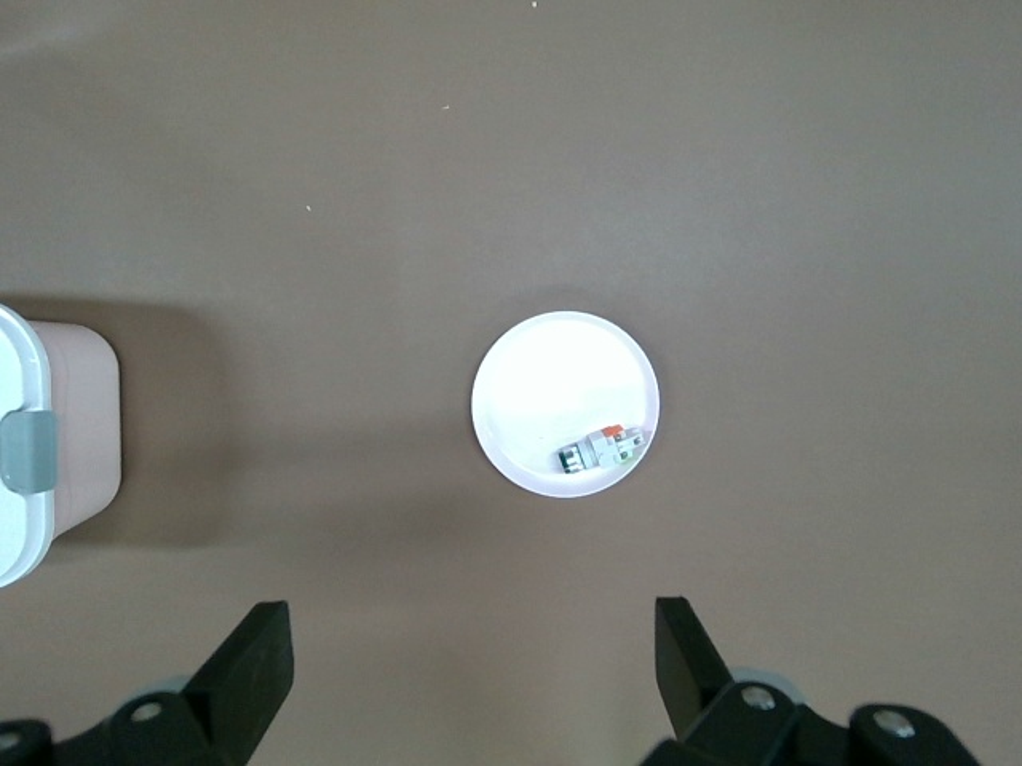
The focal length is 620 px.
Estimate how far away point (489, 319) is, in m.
0.62
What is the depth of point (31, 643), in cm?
66.1
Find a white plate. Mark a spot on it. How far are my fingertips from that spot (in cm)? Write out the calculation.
Where the fingertips would meet: at (474, 610), depth ≈ 16.4 cm
White plate: at (566, 375), depth ≈ 61.8 cm
Forward = object depth - fingertip depth = 61.8 - 16.4 = 45.4 cm
Right of the fingertips ≈ 6.2 cm
Down from the fingertips ≈ -7.0 cm
Straight-line distance = sqrt(forward^2 + right^2 + down^2) = sqrt(45.4^2 + 6.2^2 + (-7.0)^2) = 46.4 cm
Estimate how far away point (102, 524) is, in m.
0.65
